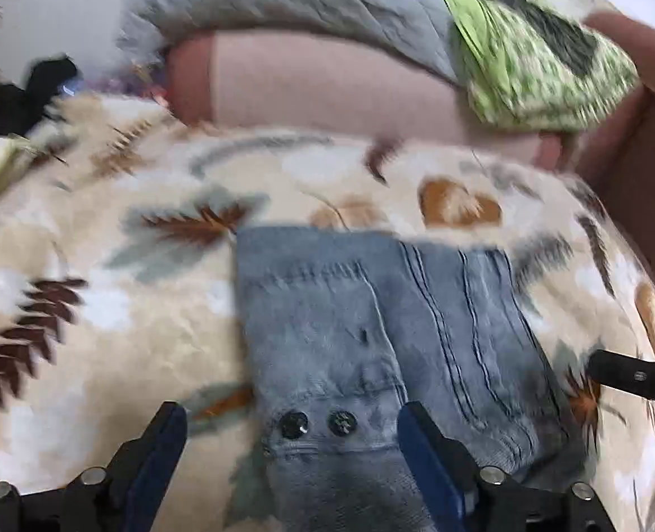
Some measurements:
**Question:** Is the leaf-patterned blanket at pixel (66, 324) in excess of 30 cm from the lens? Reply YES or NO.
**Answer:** NO

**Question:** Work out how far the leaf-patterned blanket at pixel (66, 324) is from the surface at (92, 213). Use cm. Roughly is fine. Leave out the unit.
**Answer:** 14

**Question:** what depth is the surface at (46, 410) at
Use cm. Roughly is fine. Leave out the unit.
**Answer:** 15

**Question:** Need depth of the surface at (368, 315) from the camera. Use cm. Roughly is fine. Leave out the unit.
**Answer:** 20

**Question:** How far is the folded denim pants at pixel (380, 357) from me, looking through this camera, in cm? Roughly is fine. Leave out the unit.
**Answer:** 18

